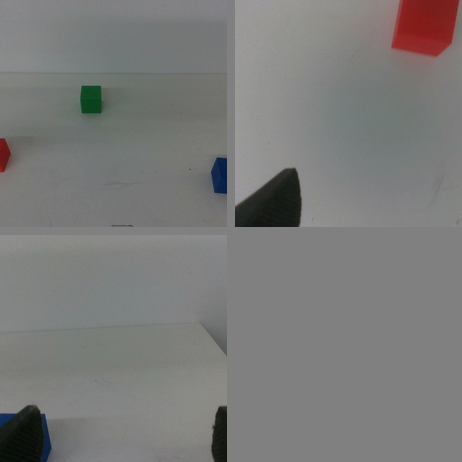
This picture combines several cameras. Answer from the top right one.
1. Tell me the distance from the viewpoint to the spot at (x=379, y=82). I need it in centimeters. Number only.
29.6
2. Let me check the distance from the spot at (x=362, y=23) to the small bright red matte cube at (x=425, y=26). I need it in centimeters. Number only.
7.8
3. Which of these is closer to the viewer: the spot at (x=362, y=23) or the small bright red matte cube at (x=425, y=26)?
small bright red matte cube at (x=425, y=26)
